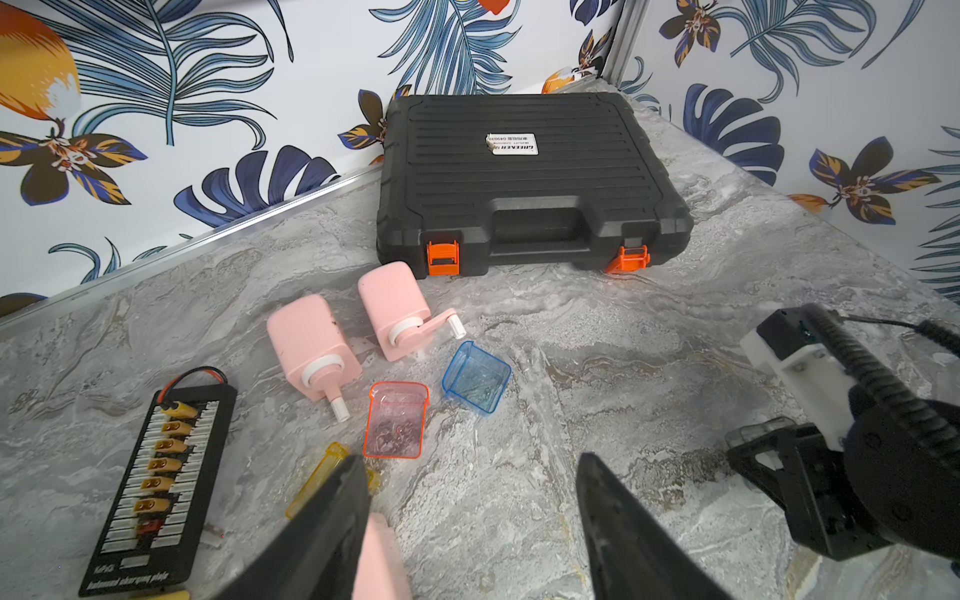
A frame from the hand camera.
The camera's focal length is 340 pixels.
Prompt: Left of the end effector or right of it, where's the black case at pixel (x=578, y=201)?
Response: right

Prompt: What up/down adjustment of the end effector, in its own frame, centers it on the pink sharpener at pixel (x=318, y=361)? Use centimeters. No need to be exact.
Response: down by 9

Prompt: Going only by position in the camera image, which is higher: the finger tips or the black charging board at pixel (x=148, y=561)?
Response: the finger tips

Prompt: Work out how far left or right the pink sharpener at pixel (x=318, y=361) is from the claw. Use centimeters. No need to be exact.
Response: left by 13

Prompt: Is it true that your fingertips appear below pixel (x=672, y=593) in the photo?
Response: no

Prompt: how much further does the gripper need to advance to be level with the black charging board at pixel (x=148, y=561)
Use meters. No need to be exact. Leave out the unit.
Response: 0.08

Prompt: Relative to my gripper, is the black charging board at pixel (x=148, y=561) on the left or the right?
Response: left

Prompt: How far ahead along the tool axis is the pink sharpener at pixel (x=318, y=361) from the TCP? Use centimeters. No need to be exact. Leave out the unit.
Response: 16

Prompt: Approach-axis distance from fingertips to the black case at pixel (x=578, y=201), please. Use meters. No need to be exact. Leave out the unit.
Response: 0.33

